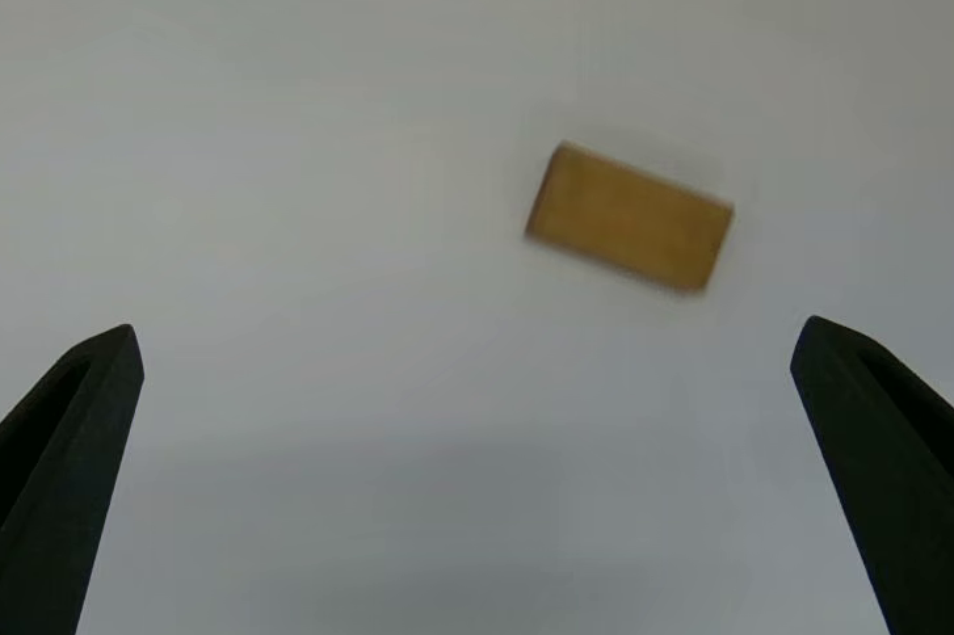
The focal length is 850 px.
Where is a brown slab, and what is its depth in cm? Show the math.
Pixel: (630, 217)
Edges: (539, 186), (719, 255)
Span in the image = √((719 - 539)² + (255 - 186)²) = 193 px
Actual span ≈ 6.8 cm
Depth = focal length × actual span / span in the image = 850 × 6.8 / 193 = 29.9 cm
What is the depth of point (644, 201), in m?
0.30
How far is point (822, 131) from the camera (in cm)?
32.2
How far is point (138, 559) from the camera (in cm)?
32.2
